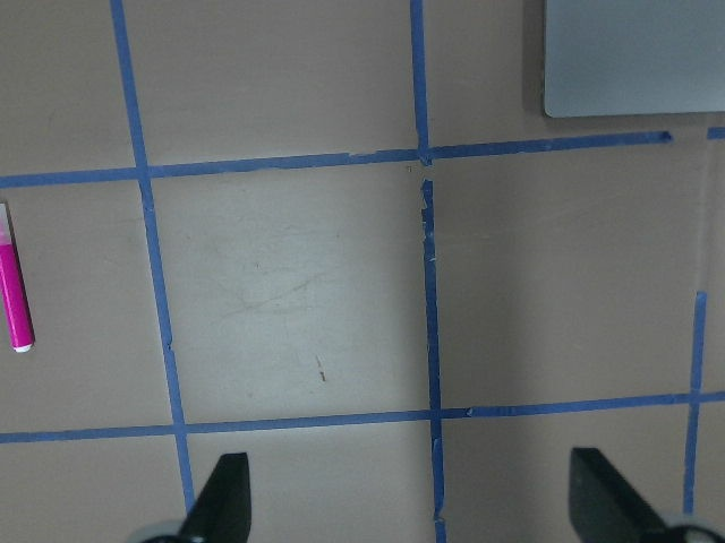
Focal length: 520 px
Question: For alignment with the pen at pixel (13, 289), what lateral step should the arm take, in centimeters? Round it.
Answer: left: 32 cm

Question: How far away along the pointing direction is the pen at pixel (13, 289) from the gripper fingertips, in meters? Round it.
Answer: 0.30 m

